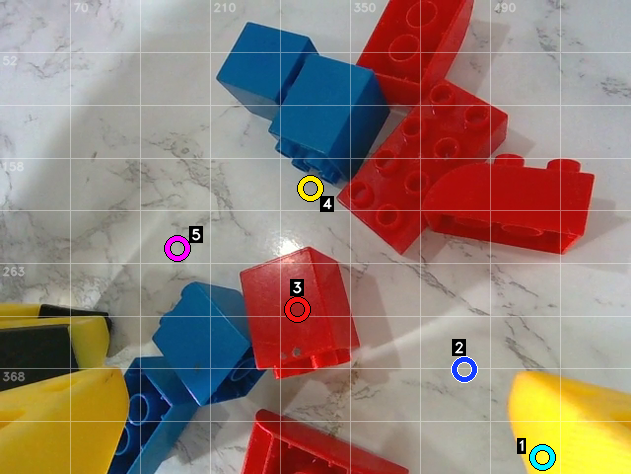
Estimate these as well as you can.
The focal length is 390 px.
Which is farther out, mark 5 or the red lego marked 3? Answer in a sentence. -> Of the pair mark 5 and the red lego marked 3, the one farther out is mark 5.
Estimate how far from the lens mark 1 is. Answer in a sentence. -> The photo places mark 1 at a depth of 8.1 cm.
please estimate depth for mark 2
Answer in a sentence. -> Mark 2 lies at roughly 14.3 cm from the camera.
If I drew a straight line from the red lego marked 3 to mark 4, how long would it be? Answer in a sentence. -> Measured in 3D, the distance from the red lego marked 3 to mark 4 is 6.8 cm.
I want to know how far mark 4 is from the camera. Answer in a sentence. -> Looking through the camera, mark 4 is about 18.6 cm away.
